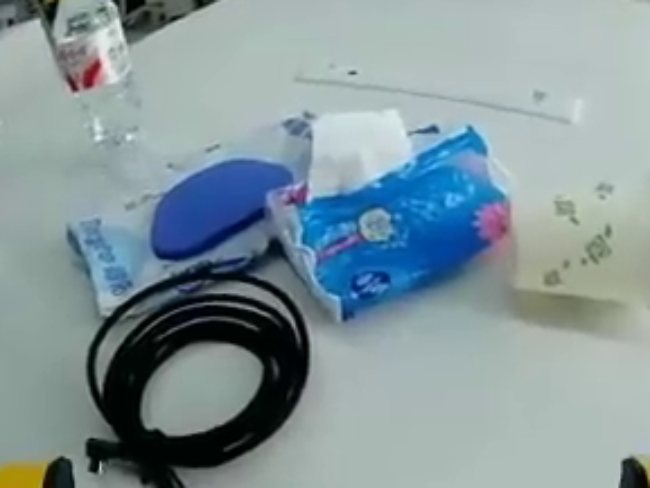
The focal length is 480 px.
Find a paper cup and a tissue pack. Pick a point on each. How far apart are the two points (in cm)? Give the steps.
Paper cup: pixel (594, 242), depth ≈ 21.1 cm
Tissue pack: pixel (378, 242), depth ≈ 26.5 cm
Gap across the image ≈ 10.3 cm
Depth gap = 26.5 - 21.1 = 5.4 cm
Straight-line distance = √(gap across the image² + depth gap²) = √(10.3² + 5.4²) = 11.6 cm
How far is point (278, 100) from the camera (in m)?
0.482
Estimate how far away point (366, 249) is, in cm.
26.3
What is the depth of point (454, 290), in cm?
26.9
